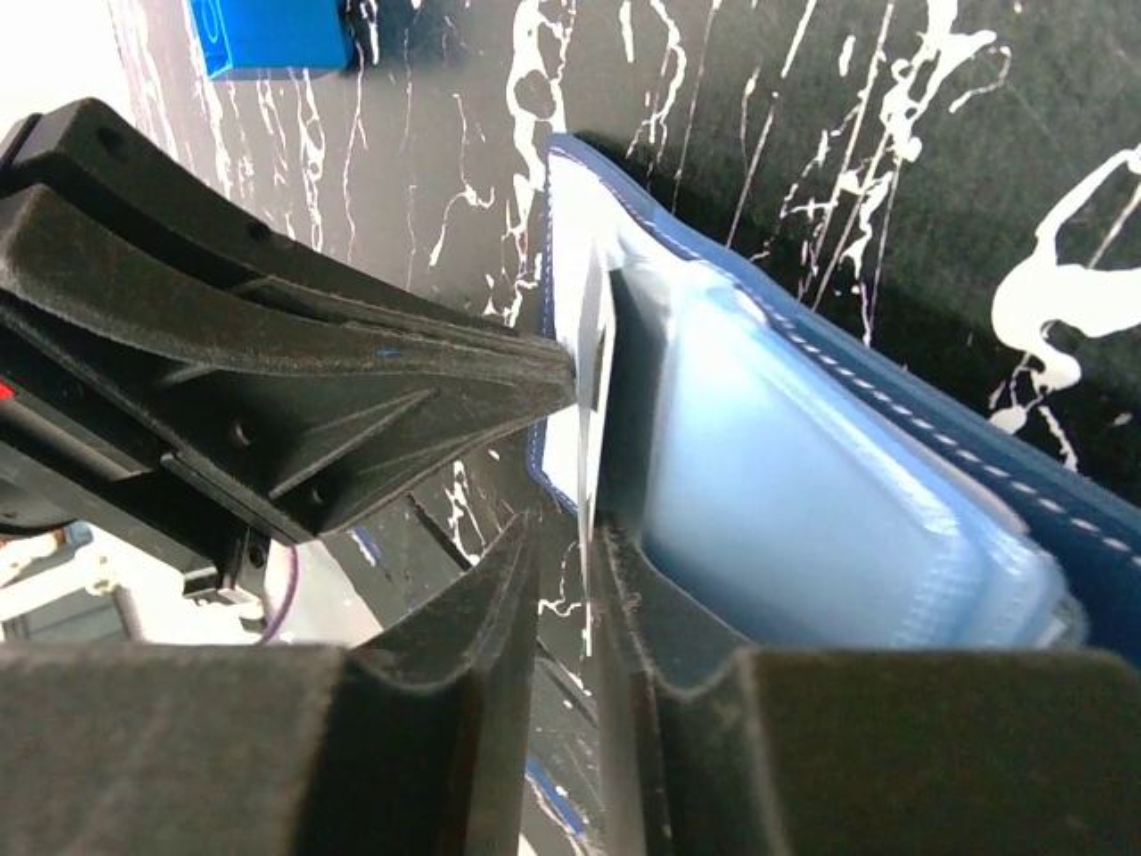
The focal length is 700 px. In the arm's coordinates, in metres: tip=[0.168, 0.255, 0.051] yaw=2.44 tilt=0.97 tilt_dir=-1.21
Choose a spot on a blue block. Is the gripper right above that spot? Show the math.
Blue block: pixel (246, 36)
Spot straight below the gripper: (689, 475)
Error right in the image ≈ -0.158 m
Error up in the image ≈ 0.101 m
Image right, in the arm's axes = (cos(yaw), sin(yaw)) = (cos(2.44), sin(2.44)) = (-0.764, 0.645)
Image up, in the arm's axes = (-sin(yaw), cos(yaw)) = (-0.645, -0.764)
Move = error right × image right + error up × image up = -0.158 × (-0.764, 0.645) + 0.101 × (-0.645, -0.764) = (0.056, -0.179) m
Goal = tip + move = (0.168, 0.255) + (0.056, -0.179) = (0.224, 0.076) m
Length of the move = √(0.056² + (-0.179)²) = 0.188 m
Lined up (within 0.02 m)? 0.188 ≥ 0.02, so no
